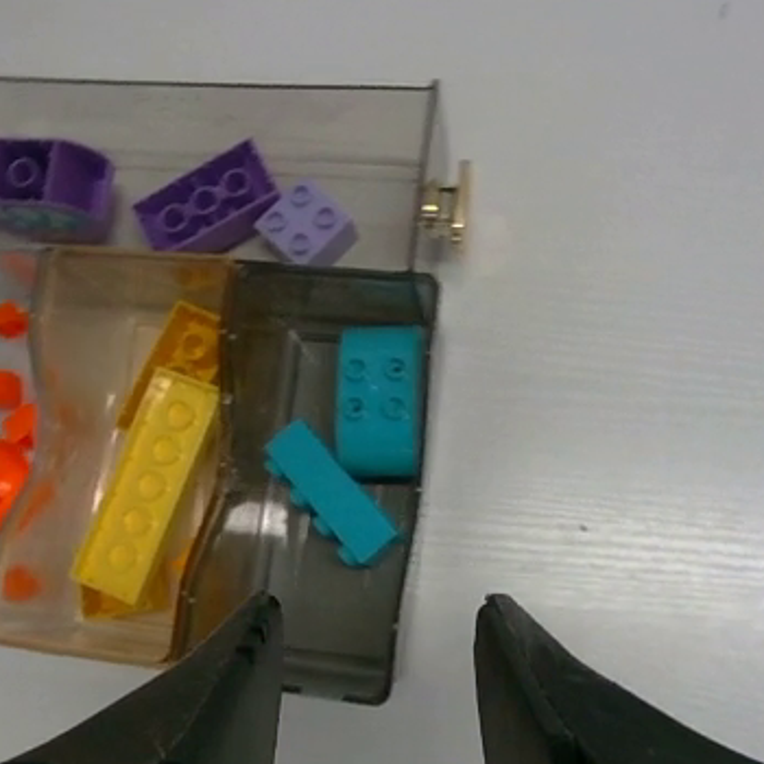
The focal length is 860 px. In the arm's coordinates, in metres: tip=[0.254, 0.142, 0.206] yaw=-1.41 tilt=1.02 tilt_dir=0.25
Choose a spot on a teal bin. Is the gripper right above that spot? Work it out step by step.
Teal bin: pixel (282, 365)
Spot straight below the gripper: (466, 623)
Gap right in the image ≈ -0.079 m
Gap up in the image ≈ 0.115 m
Image right, in the arm's axes = (cos(yaw), sin(yaw)) = (cos(-1.41), sin(-1.41)) = (0.160, -0.987)
Image up, in the arm's axes = (-sin(yaw), cos(yaw)) = (0.987, 0.160)
Move = gap right × image right + gap up × image up = -0.079 × (0.160, -0.987) + 0.115 × (0.987, 0.160) = (0.101, 0.096) m
Target = tip + move = (0.254, 0.142) + (0.101, 0.096) = (0.355, 0.238) m
Length of the move = √(0.101² + 0.096²) = 0.139 m
Lined up (within 0.02 m)? 0.139 ≥ 0.02, so no
